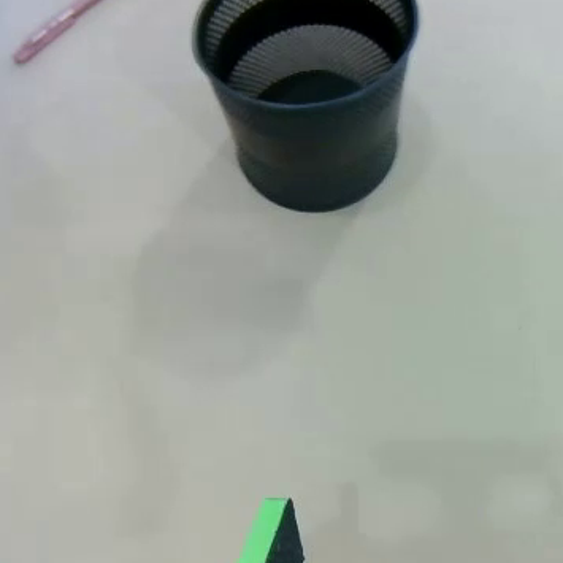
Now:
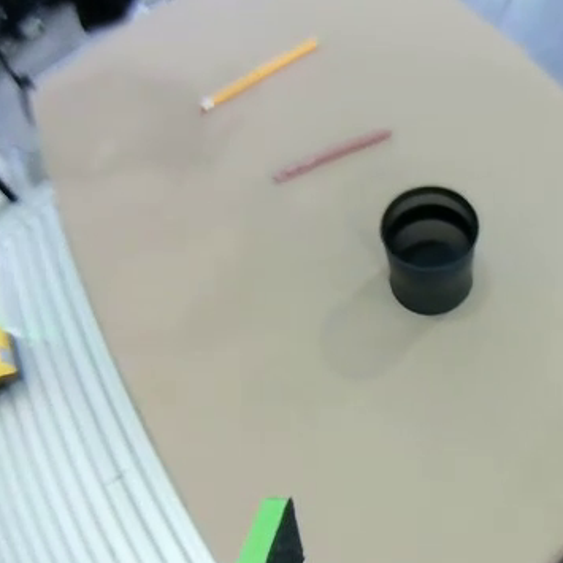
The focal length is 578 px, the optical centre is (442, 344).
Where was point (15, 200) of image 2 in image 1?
out of view
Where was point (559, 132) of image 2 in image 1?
out of view
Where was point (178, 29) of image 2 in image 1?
out of view
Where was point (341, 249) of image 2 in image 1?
[140, 137]
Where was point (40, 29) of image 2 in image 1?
out of view
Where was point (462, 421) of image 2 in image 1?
[450, 399]
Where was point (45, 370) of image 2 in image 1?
out of view
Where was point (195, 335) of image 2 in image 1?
out of view
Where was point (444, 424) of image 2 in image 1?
[420, 414]
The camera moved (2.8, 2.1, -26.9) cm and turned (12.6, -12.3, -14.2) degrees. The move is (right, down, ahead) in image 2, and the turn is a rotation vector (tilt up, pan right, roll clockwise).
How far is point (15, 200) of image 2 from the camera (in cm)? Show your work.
In image 1: out of view, so can't triangulate
Estimated depth: about 94.8 cm
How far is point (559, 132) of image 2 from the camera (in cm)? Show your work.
In image 1: out of view, so can't triangulate
Estimated depth: about 63.3 cm
